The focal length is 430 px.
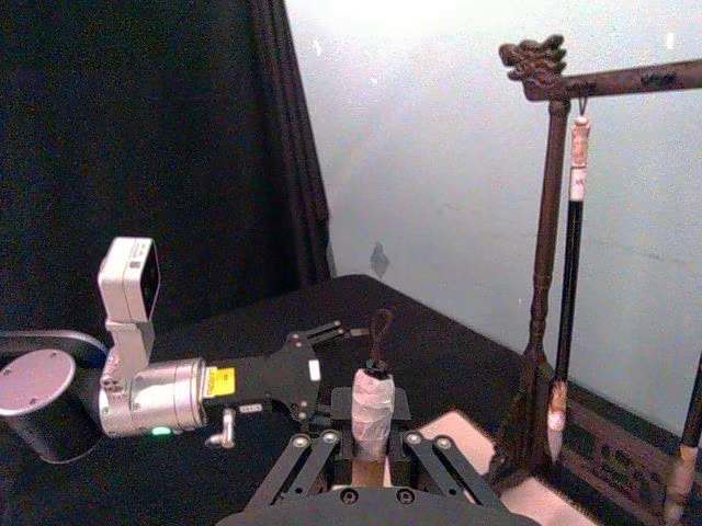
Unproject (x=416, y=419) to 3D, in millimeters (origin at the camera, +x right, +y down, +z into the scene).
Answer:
(77, 177, 488)

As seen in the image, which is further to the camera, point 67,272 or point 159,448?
point 67,272

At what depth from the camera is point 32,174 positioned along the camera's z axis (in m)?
0.706

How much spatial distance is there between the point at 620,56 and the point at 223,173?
0.705m

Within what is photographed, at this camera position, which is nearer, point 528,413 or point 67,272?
point 528,413

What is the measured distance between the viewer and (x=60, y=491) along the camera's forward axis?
44.5cm

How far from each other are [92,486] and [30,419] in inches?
7.36

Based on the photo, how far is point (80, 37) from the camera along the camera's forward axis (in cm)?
70.7

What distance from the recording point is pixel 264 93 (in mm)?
893

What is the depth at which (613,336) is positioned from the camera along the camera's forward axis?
0.459 metres

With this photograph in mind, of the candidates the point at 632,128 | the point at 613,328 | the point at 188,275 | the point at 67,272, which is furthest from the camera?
the point at 188,275

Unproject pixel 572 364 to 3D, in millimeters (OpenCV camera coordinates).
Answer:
(270, 122, 518)

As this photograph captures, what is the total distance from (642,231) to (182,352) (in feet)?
2.117

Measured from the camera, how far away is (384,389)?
13.3 cm

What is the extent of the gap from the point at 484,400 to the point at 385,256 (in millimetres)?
373

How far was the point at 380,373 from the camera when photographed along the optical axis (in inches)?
5.28

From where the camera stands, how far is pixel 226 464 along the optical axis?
0.454 metres

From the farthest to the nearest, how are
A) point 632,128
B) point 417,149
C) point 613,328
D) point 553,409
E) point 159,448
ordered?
point 417,149 → point 159,448 → point 613,328 → point 632,128 → point 553,409

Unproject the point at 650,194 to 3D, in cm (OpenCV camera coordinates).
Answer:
(27.4, -6.2, 38.7)

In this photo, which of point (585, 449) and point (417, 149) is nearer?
point (585, 449)

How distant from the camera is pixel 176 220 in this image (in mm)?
846

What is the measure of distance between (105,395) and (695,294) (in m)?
0.503

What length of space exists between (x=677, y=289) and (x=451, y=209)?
299mm
